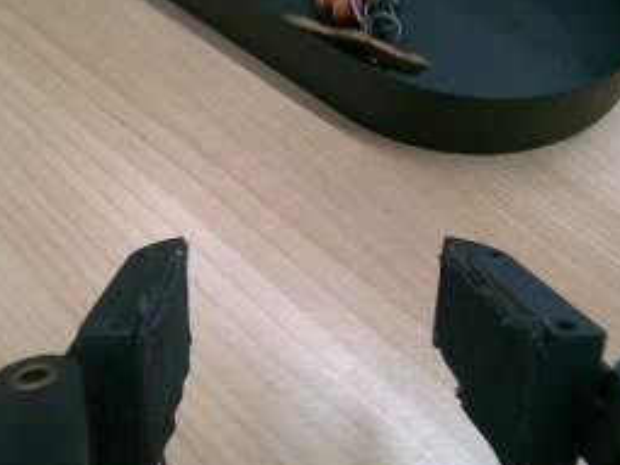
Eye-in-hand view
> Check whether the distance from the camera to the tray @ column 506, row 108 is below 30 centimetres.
Yes.
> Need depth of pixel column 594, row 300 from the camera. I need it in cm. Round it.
~18 centimetres.
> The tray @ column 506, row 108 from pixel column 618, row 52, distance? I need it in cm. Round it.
~8 centimetres.
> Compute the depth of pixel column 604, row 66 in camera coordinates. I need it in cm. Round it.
~23 centimetres.
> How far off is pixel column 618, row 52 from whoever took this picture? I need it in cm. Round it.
~23 centimetres.
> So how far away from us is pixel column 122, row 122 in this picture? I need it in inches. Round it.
~8 inches.
